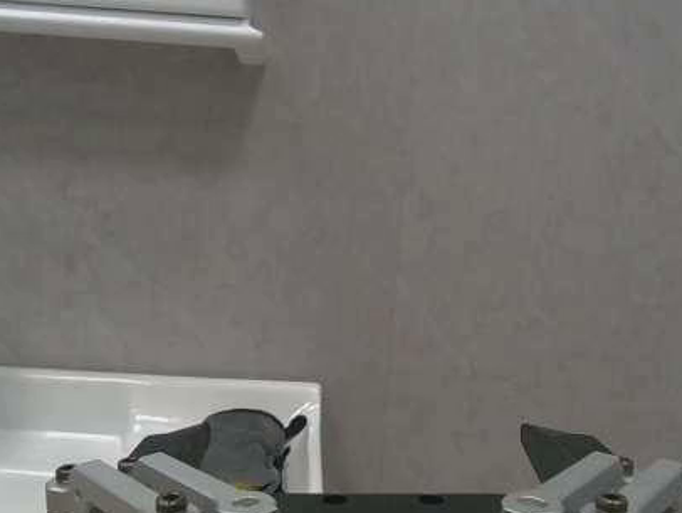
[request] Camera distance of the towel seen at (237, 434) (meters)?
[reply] About 0.647 m.
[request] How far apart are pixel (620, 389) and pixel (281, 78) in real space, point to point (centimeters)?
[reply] That's roughly 56.1 cm.
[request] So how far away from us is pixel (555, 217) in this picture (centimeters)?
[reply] About 78.6 cm from the camera.
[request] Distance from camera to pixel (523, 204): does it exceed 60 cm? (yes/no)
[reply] Yes.
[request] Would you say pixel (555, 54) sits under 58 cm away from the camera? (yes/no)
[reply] No.
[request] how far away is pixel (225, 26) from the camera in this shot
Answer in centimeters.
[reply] I'd say 63.0 cm.
